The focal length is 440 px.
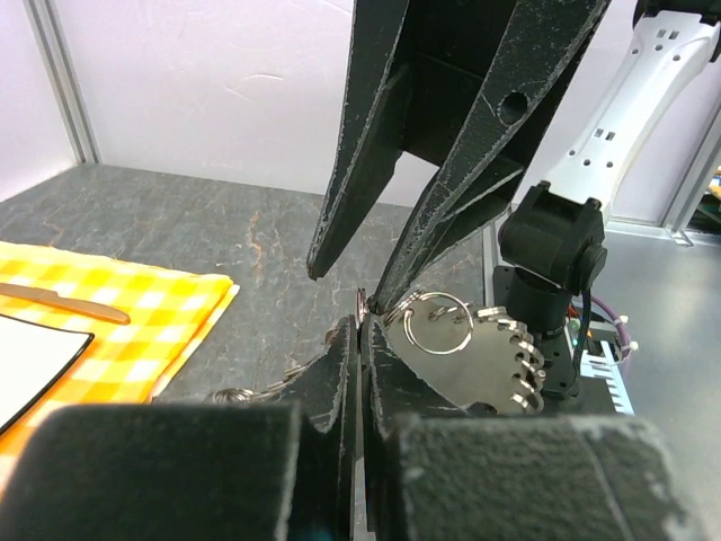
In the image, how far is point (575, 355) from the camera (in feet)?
1.327

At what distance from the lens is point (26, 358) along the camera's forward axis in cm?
37.8

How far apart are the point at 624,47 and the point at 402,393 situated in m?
0.700

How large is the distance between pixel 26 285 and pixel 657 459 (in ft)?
1.970

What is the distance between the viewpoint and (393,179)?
721 millimetres

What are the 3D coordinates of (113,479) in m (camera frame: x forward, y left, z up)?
(0.030, 0.018, -0.014)

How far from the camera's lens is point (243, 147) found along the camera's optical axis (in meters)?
0.750

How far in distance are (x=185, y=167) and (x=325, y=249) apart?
73.0 cm

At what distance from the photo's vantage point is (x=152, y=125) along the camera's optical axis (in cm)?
76.2

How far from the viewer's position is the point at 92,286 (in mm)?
486

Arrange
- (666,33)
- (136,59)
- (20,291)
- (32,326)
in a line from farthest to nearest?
1. (136,59)
2. (20,291)
3. (32,326)
4. (666,33)

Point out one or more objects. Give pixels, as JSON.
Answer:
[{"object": "keyring", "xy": [363, 302]}]

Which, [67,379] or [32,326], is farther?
[32,326]

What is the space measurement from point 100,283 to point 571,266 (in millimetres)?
486

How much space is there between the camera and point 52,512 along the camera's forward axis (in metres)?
0.029

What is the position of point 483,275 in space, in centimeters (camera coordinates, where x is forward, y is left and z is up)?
(55.9, -14.8, -0.5)

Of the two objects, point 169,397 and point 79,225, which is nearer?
point 169,397

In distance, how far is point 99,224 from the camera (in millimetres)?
604
